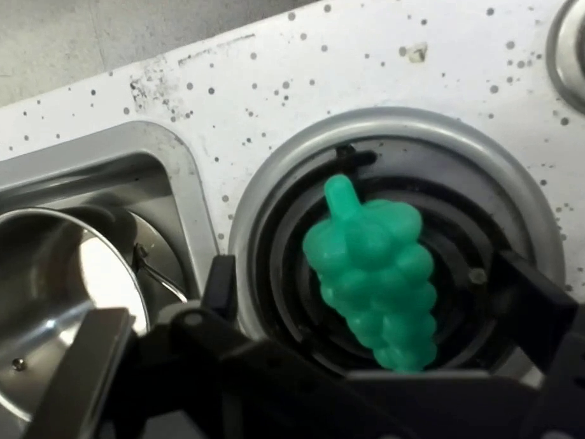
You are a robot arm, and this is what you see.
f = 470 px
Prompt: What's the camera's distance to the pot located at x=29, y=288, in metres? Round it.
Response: 0.30 metres

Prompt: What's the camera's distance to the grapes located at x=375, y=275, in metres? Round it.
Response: 0.18 metres

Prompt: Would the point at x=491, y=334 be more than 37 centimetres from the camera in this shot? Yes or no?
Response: no

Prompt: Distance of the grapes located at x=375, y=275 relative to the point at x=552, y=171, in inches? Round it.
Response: 3 inches

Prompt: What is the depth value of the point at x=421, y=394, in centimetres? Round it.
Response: 9 centimetres

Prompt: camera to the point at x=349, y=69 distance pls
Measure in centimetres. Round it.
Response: 20 centimetres

